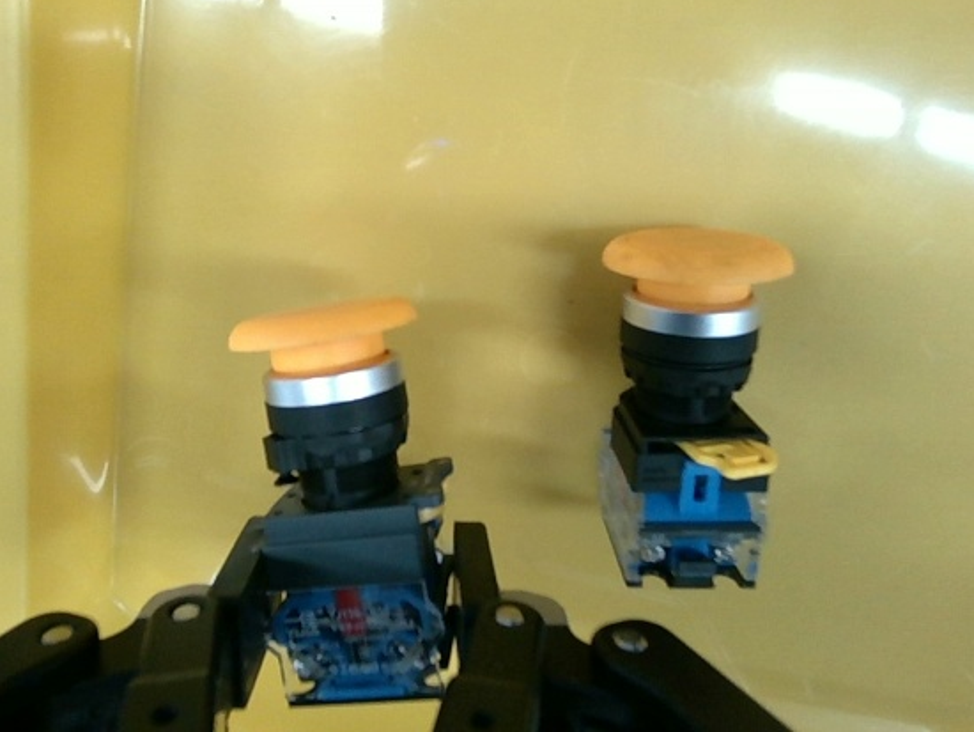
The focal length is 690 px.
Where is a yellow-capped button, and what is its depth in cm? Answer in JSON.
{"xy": [337, 337], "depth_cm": 13.0}
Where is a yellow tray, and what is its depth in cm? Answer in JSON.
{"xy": [255, 94], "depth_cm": 16.6}
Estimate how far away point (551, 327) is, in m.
0.177
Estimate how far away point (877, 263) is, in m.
0.167
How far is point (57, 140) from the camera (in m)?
0.153
